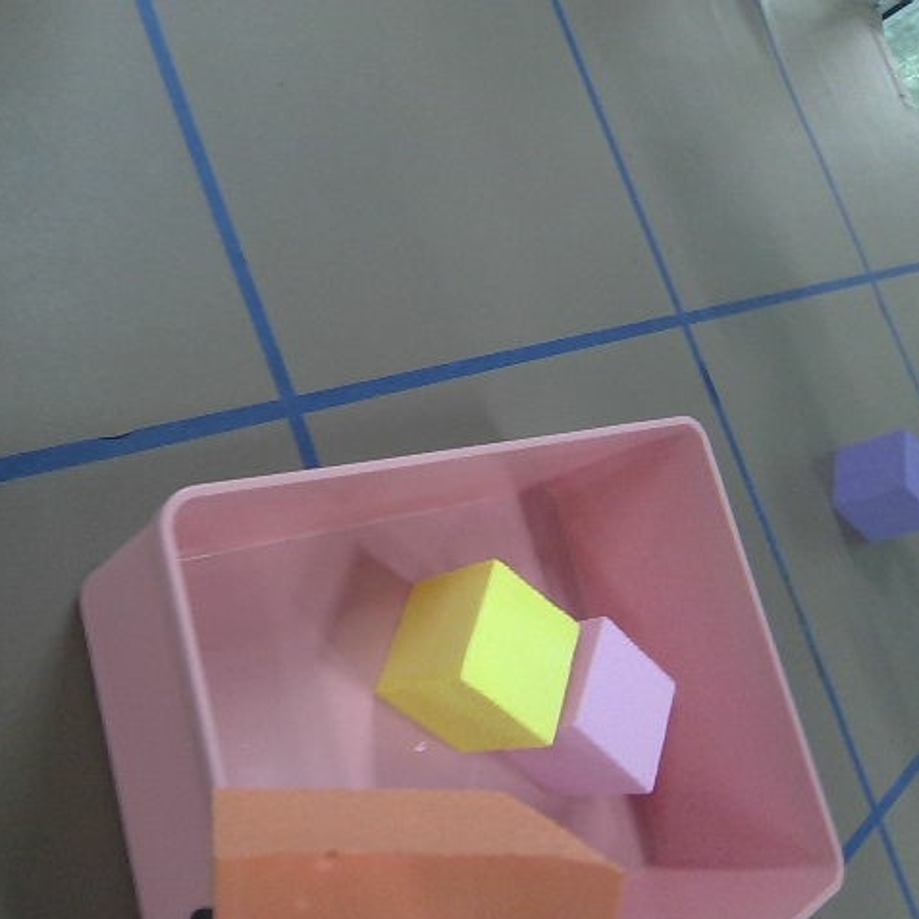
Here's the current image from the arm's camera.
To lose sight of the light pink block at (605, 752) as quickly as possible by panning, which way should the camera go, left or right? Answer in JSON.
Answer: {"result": "left"}
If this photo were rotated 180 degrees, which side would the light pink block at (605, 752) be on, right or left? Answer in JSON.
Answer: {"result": "left"}
